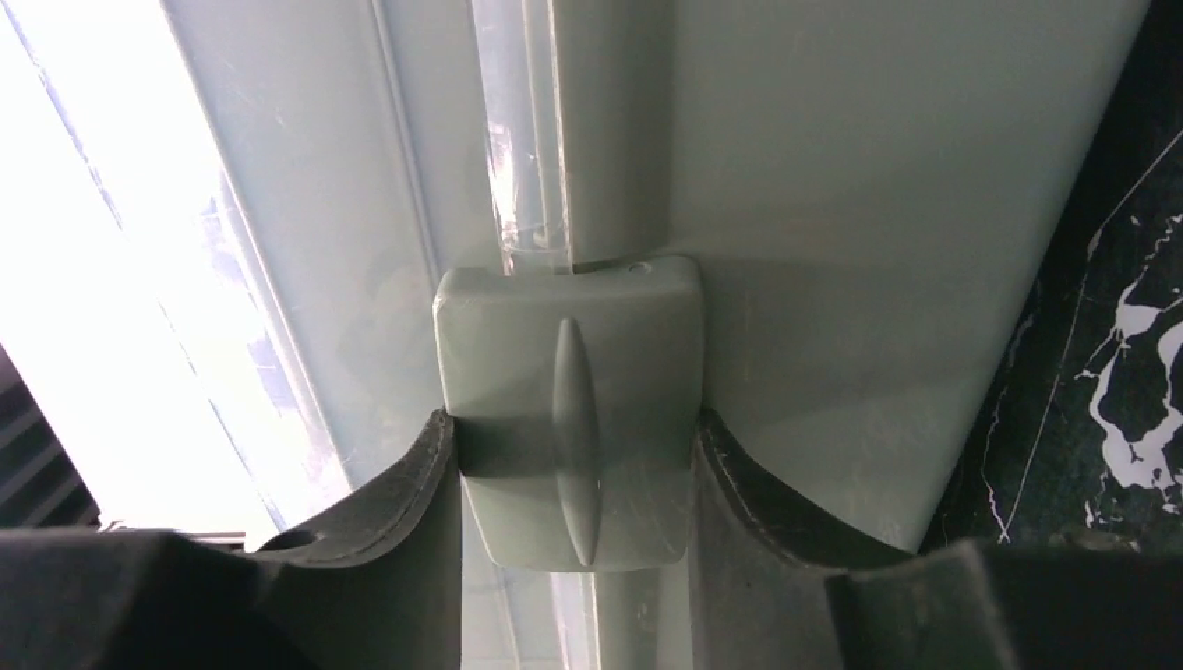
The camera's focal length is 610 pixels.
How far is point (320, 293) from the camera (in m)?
0.136
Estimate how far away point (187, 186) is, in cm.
12.7
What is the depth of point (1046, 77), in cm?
10.7
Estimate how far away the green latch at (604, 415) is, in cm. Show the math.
True span ≈ 5.0 cm
Edges: (459, 424), (698, 410)
Span in pixels = √((698 − 459)² + (424 − 410)²) = 239 px
Distance = focal length × true span / span in pixels = 610 × 5.0 / 239 = 12.8 cm
